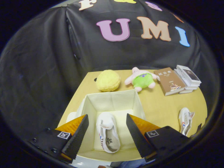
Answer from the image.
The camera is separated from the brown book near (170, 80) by 430 mm.
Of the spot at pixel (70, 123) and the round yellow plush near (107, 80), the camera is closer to the spot at pixel (70, 123).
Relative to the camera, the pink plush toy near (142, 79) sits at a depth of 420 mm.
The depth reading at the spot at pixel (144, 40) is 593 mm.
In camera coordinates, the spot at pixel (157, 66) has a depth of 776 mm.
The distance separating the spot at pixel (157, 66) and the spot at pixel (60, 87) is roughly 1052 mm.
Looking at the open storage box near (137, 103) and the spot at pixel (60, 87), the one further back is the spot at pixel (60, 87).
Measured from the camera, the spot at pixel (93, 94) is 282 mm away.
